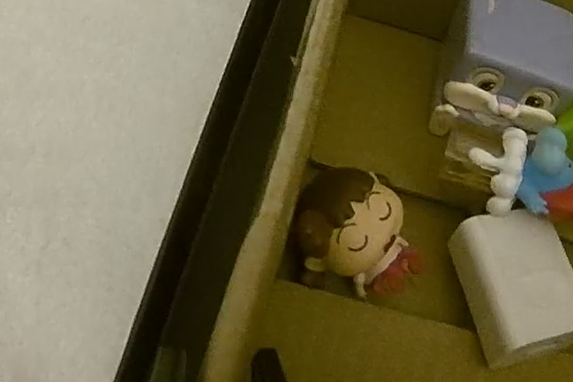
With the camera turned upside down around its lens axis, which side of the white block at (510, 262) would the brown-haired doll be on, right or left?

right

Which appears later when sweeping across the photo from left to right, the brown-haired doll or the white block at (510, 262)?

the white block

